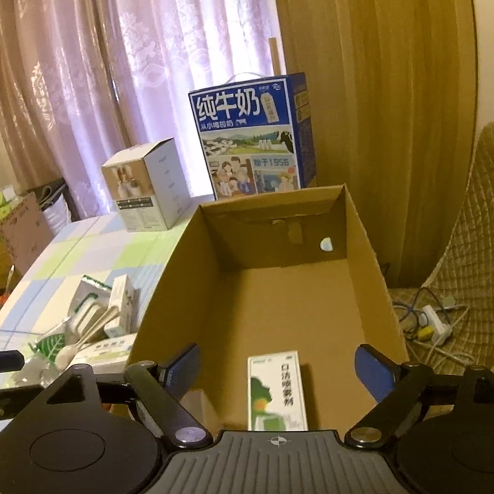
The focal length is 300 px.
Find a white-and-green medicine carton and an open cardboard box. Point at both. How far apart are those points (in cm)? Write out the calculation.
White-and-green medicine carton: at (277, 394), depth: about 28.0 cm
Open cardboard box: at (371, 256), depth: about 27.0 cm
Difference in the image plane: about 16.0 cm
Depth difference = 28.0 - 27.0 = 1.0 cm
Straight-line distance = sqrt(difference in the image plane^2 + depth difference^2) = sqrt(16.0^2 + 1.0^2) = 16.0 cm
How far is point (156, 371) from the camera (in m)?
0.094
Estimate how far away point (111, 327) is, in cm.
37.8
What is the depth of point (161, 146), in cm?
57.3
